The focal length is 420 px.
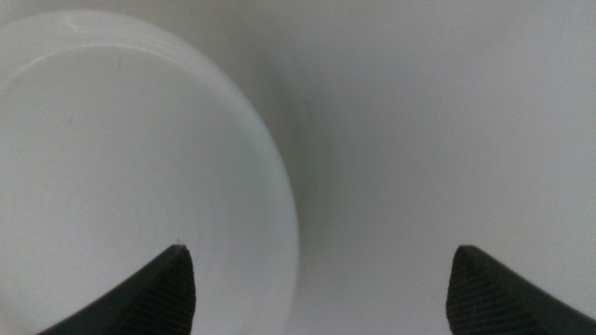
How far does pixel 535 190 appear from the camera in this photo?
0.576 feet

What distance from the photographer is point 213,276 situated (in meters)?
0.198

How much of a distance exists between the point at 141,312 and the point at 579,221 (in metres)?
0.173

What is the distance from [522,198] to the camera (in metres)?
0.177

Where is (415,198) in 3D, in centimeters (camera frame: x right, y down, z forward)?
(5.4, 1.3, 18.3)

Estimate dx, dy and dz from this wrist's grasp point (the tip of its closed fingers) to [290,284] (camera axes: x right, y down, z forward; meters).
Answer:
(-0.008, 0.021, 0.076)

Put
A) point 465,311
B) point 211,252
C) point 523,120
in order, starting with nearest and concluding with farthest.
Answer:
point 465,311, point 523,120, point 211,252

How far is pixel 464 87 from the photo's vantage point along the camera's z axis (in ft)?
0.577

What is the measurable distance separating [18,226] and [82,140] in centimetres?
5.7

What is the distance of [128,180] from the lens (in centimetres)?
19.9

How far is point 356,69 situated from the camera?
0.181 m

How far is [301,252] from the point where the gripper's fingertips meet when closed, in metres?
0.074

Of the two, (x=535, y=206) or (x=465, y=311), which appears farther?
(x=535, y=206)

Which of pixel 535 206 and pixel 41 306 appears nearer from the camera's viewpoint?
pixel 535 206

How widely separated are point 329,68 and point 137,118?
0.298 feet

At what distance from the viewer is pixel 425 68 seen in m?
0.177

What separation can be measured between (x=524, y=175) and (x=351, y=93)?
8.0cm

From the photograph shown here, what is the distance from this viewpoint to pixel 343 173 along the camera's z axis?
0.187 m

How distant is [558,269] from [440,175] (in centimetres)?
6.2

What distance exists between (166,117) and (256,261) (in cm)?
7.8

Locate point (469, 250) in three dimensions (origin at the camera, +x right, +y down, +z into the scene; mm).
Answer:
(48, 22, 114)

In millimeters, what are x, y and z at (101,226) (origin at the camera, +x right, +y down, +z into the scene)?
(-91, 27, 203)

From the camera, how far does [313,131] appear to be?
186mm

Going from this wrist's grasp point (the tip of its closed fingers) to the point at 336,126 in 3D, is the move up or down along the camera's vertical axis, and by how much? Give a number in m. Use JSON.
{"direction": "up", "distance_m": 0.051}

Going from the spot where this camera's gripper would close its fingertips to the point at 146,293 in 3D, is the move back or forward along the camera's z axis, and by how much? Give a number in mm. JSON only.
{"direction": "back", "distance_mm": 30}

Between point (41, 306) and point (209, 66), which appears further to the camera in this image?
point (41, 306)

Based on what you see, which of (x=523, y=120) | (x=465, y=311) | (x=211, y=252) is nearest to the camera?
(x=465, y=311)
